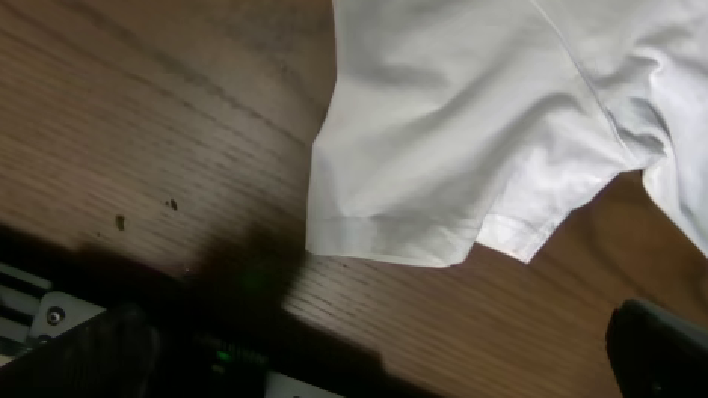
Q: In gripper terms, how much left/right and up/down until the tool tip points at the white fabric near x=600, y=29 in cm?
A: Relative to where the gripper currently aims, the white fabric near x=600, y=29 lies 11.6 centimetres right and 1.7 centimetres up.
Q: From this vantage point, how far off is the white fabric near x=600, y=29 in cm?
A: Measured from the camera, the white fabric near x=600, y=29 is 25.9 centimetres away.
